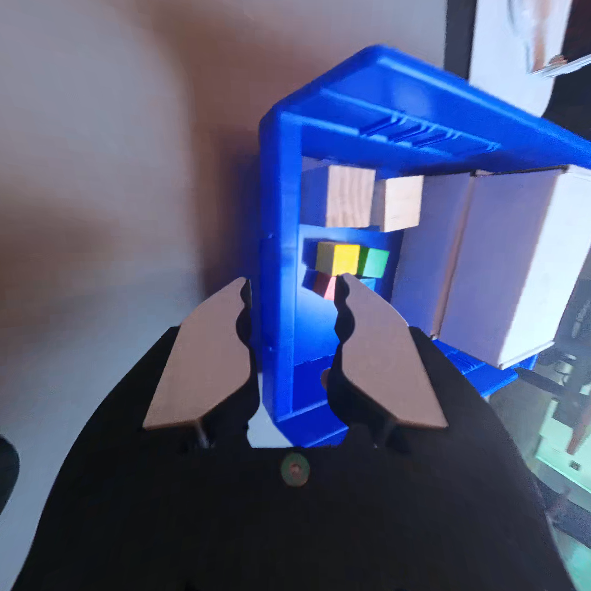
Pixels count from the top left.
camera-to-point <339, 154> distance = 7.0 inches
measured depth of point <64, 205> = 5.3 inches
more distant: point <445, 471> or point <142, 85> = point <142, 85>
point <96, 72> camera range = 4.9 inches
